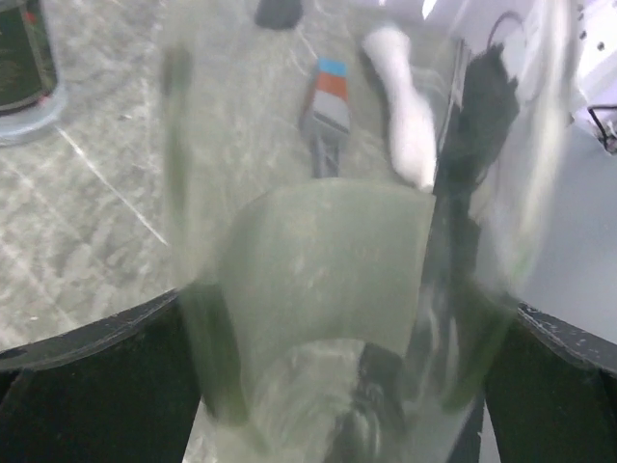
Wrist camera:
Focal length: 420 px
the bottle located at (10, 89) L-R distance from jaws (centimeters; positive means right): -21.4
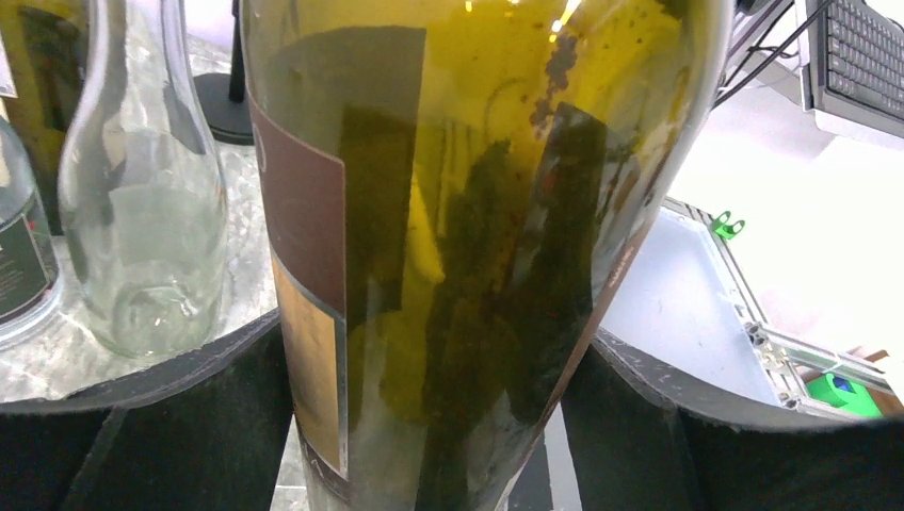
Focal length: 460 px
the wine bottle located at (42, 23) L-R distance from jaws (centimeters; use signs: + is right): -22.7
